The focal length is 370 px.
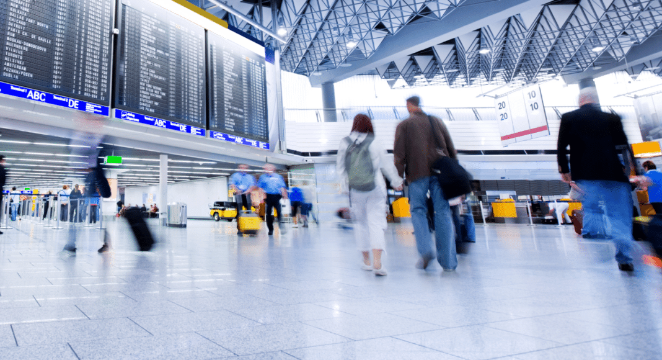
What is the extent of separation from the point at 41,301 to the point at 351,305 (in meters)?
1.88

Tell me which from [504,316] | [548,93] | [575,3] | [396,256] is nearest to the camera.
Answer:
[504,316]

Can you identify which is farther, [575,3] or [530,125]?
[575,3]

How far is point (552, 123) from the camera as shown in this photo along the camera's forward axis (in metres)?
25.1

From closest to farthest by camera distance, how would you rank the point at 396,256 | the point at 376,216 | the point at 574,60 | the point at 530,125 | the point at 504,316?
the point at 504,316, the point at 376,216, the point at 396,256, the point at 530,125, the point at 574,60

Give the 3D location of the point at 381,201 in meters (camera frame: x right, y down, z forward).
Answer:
(0.46, 0.20, 3.41)

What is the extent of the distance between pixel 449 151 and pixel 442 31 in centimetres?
1572

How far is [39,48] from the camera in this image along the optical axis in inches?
313

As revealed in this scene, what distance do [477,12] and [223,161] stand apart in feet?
44.0

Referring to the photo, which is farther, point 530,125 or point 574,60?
point 574,60

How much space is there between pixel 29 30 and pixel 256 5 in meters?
11.9

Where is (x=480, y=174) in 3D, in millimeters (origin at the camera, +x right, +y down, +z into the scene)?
(10098, -355, 25016)

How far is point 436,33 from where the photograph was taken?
1762 cm

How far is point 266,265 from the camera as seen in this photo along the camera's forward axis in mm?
3824

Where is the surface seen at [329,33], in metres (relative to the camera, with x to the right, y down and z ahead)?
(-0.08, -7.62, 19.27)

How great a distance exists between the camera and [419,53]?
969 inches

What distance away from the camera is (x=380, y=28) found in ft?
69.0

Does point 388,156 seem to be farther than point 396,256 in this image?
No

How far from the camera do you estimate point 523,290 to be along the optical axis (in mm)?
2426

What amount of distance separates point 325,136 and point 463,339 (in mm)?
21596

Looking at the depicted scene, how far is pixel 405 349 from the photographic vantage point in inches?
53.9

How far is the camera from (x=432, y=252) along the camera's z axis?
3418 millimetres

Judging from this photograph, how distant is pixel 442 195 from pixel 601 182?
1.28 metres
